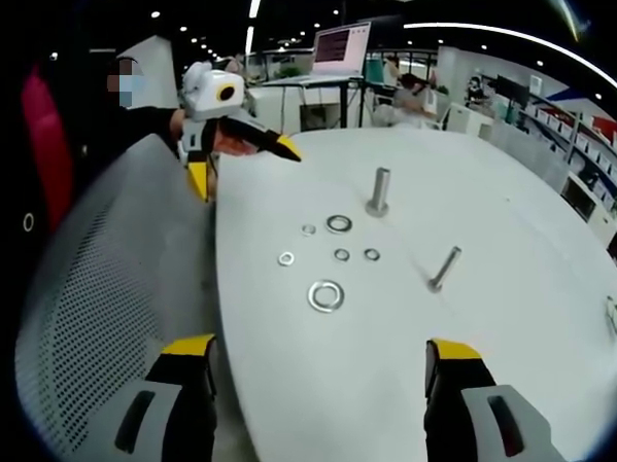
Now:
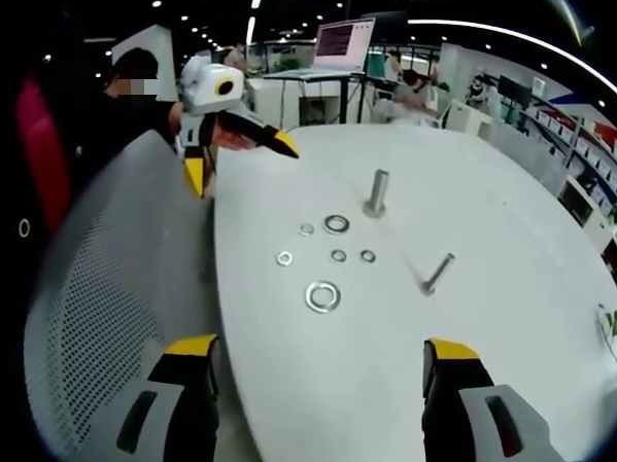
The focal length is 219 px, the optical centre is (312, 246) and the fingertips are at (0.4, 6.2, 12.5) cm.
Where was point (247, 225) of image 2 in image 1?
[249, 228]
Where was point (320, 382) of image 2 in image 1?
[324, 384]
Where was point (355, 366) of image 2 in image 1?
[360, 367]
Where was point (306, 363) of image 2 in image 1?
[309, 365]
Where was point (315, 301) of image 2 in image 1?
[318, 300]
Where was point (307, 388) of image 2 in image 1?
[310, 390]
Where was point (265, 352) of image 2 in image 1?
[266, 353]
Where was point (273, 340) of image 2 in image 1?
[274, 340]
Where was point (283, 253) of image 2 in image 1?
[285, 254]
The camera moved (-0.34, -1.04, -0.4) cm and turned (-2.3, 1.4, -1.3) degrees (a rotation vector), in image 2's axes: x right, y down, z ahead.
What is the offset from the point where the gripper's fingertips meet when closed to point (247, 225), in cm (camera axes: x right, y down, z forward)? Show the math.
In image 1: (249, 228)
Lens distortion: small
Without the rotation = (249, 228) rotated by (2.3, -1.4, 1.3) degrees = (243, 217)
Disparity in y = 217 - 225 = -8 px, too small to triangulate
Depth by eye: about 29.0 cm
Right of the camera: about -8.8 cm
Down from the camera: about -2.9 cm
Offset = (right, down, depth) - fingertips = (-8.8, -2.9, 29.0) - (0.4, 6.2, 12.5) = (-9.2, -9.1, 16.5) cm
Between the fingers? no
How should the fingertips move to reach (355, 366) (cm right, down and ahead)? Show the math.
In image 1: (360, 367)
Lens distortion: too large to triangulate
Depth by eye: about 17.0 cm
Right of the camera: about 3.9 cm
Down from the camera: about 10.6 cm
Offset = (right, down, depth) - fingertips = (3.9, 10.6, 17.0) - (0.4, 6.2, 12.5) = (3.5, 4.4, 4.5) cm
Between the fingers? no
